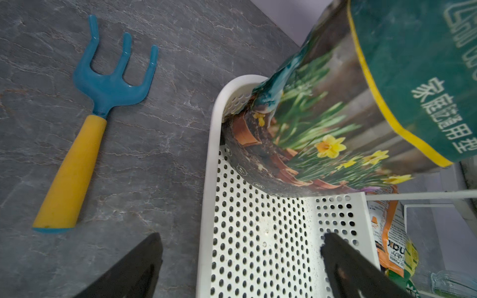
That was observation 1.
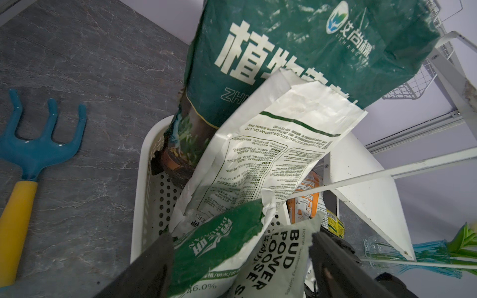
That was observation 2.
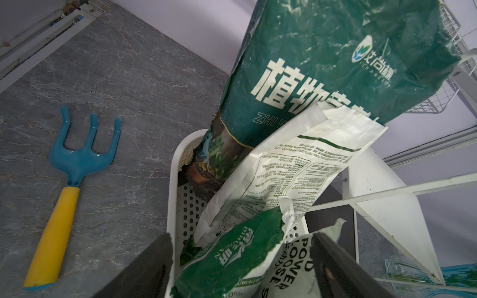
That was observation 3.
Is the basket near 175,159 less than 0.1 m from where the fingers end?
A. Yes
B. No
B
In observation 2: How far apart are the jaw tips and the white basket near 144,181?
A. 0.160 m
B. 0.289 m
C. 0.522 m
A
